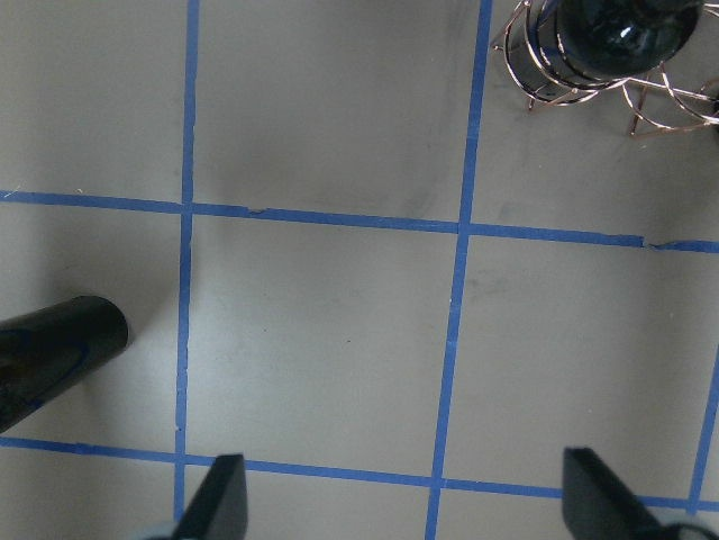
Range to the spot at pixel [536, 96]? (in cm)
37.7
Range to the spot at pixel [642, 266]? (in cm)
44.7
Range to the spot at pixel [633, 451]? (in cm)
47.3
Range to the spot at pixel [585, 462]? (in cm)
13.3
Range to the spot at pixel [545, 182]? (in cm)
44.0
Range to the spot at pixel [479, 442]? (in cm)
47.8
